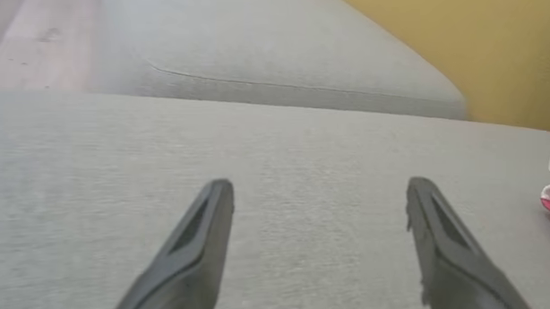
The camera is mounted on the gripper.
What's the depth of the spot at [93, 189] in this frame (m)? Looks like 0.242 metres.
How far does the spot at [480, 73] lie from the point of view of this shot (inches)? I'd estimate 29.2 inches.
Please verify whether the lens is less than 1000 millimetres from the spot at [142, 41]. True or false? true
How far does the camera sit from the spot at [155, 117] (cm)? Roughly 33.9 centimetres from the viewpoint.
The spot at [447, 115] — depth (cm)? Its depth is about 68.7 centimetres.
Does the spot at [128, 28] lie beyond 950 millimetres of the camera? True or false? false
